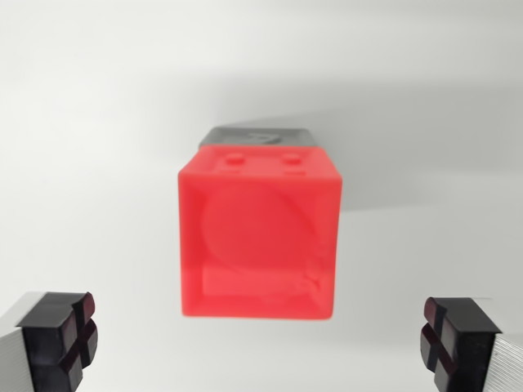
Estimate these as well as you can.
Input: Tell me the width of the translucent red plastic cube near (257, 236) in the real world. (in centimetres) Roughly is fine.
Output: 5
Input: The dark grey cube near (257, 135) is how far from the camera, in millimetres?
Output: 220
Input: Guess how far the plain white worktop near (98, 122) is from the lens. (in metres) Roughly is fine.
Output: 0.23
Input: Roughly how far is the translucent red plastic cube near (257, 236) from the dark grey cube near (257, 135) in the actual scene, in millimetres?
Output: 90
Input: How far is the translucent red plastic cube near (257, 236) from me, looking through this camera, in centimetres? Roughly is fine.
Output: 14
